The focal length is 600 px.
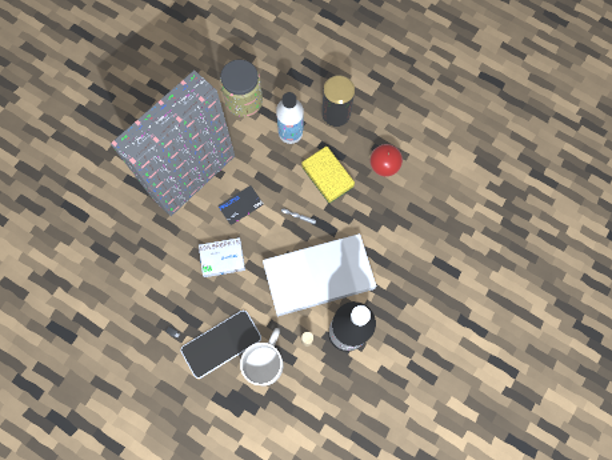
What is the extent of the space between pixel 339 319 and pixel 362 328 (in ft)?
0.161

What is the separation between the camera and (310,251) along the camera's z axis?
1238 mm

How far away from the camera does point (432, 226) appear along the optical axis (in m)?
1.295

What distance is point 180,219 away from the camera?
1.294m

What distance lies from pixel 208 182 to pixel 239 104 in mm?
182

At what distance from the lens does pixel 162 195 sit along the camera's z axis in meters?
1.177

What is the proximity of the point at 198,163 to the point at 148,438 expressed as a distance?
0.547 metres

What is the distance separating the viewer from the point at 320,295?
121.4cm

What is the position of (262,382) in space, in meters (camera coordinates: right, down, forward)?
(-0.088, 0.304, 1.204)

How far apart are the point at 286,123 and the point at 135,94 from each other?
382 mm

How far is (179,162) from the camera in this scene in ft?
3.704

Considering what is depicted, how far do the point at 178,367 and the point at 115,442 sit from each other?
0.590ft

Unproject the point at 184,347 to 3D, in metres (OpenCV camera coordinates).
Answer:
(-0.245, 0.237, 1.216)

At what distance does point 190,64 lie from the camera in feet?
4.564

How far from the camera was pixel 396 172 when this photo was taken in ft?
4.248

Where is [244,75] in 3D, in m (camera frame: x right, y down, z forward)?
(-0.129, -0.326, 1.257)

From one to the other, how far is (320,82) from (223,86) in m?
0.246

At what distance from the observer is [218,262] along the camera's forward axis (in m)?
1.242
